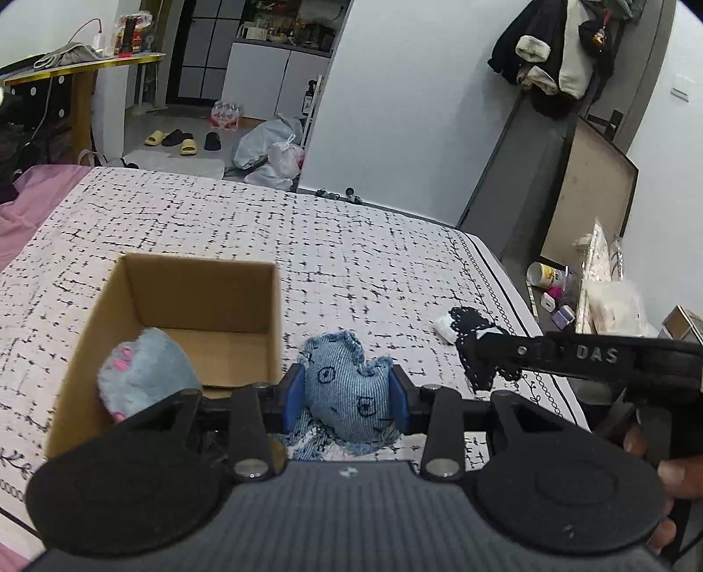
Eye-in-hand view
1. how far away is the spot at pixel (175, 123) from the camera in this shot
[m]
2.13 m.
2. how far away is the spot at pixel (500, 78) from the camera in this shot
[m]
1.23 m.
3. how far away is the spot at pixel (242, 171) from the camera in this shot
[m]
1.66 m.
